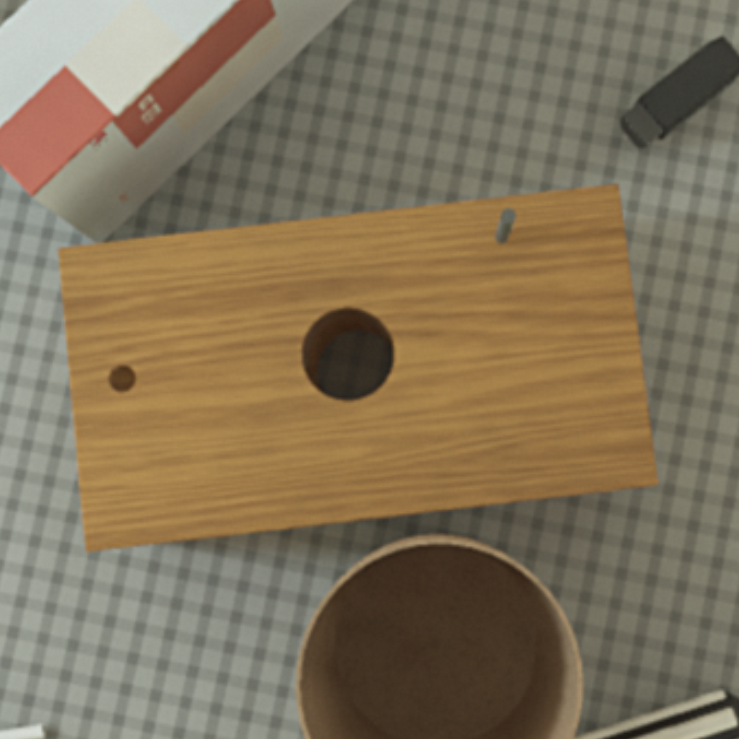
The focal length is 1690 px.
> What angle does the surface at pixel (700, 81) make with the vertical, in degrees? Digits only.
89
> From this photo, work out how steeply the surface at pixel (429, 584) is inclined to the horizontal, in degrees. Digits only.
0
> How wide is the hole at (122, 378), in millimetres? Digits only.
8
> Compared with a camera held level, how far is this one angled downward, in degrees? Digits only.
86
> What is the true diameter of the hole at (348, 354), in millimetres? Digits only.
29
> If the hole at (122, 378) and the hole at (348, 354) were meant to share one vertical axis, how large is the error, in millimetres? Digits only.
69
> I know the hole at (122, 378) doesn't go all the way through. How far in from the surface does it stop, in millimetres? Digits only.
6
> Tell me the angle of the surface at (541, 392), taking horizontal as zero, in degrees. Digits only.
0
